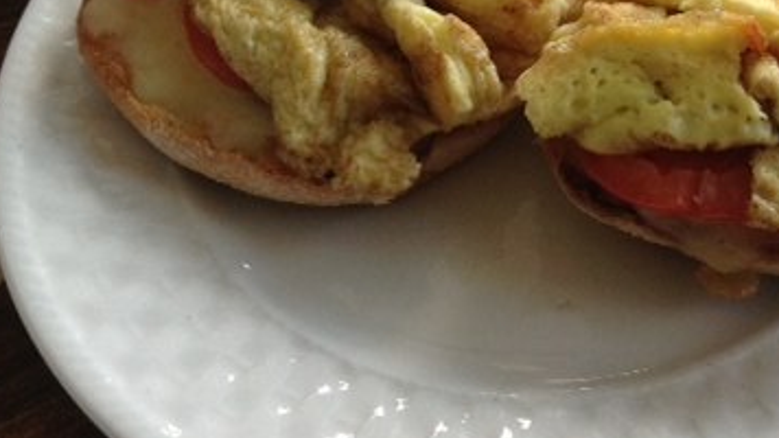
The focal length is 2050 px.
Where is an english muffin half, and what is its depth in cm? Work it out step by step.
Pixel: (318, 9)
Endpoints: (82, 9), (563, 5)
Apparent size = sqrt((563 - 82)**2 + (9 - 5)**2) = 481 px
Physical size ~ 9.1 cm
Distance = focal length * physical size / apparent size = 2050 * 9.1 / 481 = 38.8 cm
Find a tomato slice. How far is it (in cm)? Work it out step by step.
Pixel: (677, 182)
Endpoints: (580, 167), (749, 191)
Apparent size = sqrt((749 - 580)**2 + (191 - 167)**2) = 171 px
Physical size ~ 3.0 cm
Distance = focal length * physical size / apparent size = 2050 * 3.0 / 171 = 36.0 cm
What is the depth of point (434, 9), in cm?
38.8
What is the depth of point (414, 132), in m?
0.381
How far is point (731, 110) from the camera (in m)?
0.361
